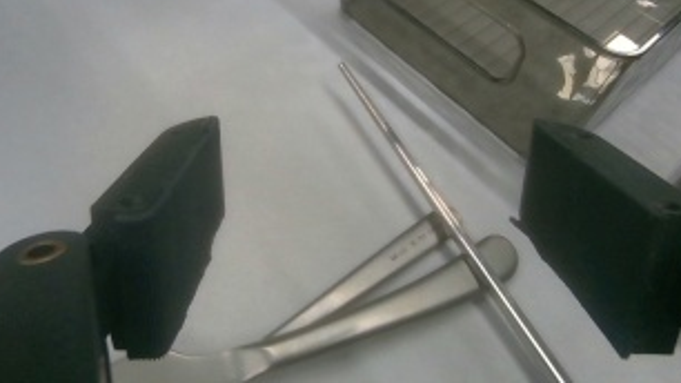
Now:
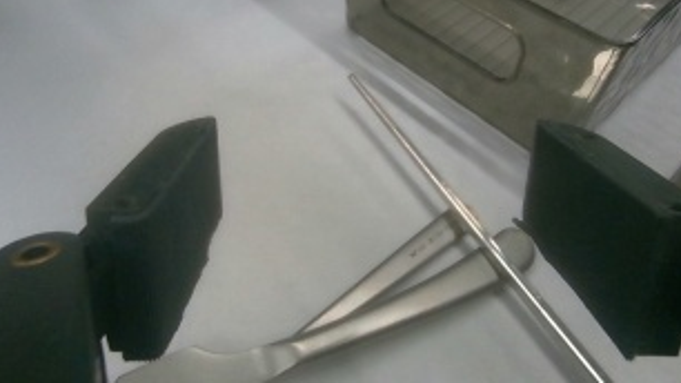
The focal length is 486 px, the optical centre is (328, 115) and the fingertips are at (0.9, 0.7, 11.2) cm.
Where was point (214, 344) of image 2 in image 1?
[186, 345]
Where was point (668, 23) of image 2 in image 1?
[674, 33]
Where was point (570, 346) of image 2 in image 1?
[544, 358]
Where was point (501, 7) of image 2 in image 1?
[502, 4]
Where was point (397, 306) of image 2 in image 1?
[374, 311]
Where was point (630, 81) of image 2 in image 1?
[629, 88]
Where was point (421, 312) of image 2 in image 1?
[398, 319]
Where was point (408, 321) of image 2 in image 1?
[384, 328]
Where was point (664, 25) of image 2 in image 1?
[670, 36]
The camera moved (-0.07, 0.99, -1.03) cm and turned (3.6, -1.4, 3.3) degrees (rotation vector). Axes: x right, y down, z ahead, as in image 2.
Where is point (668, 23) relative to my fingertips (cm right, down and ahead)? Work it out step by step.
Match in image 1: (674, 33)
Lens distortion: small
Corrected for the turn = (674, 33) rotated by (-3.6, 1.4, -3.3) degrees = (684, 43)
Disparity in y = 43 − 23 = 20 px
Pixels from centre = 43 − 115 = -72 px
Depth = (focal length × move down − pixels from centre × move ahead) / disparity = (486 × 0.99 − (-72) × (-1.03)) / 20 = (481.14 − 74.16) / 20 = 406.98 / 20 = 20.3 cm
Right of the camera ≈ 14.4 cm
Down from the camera ≈ -3.9 cm
From the fingertips = (right, down, depth) − fingertips = (14.4, -3.9, 20.3) − (0.9, 0.7, 11.2) = (13.5, -4.6, 9.1) cm
Between the fingers? no
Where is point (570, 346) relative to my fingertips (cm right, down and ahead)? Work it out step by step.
Match in image 1: (544, 358)
Lens distortion: small
Corrected for the turn = (544, 358) rotated by (-3.6, 1.4, -3.3) degrees = (581, 387)
Disparity in y = 387 − 346 = 41 px
Pixels from centre = 387 − 115 = 272 px
Depth = (focal length × move down − pixels from centre × move ahead) / disparity = (486 × 0.99 − 272 × (-1.03)) / 41 = (481.14 − (-280.16)) / 41 = 761.3 / 41 = 18.6 cm
Right of the camera ≈ 9.4 cm
Down from the camera ≈ 8.9 cm
From the fingertips = (right, down, depth) − fingertips = (9.4, 8.9, 18.6) − (0.9, 0.7, 11.2) = (8.5, 8.2, 7.4) cm
Between the fingers? no
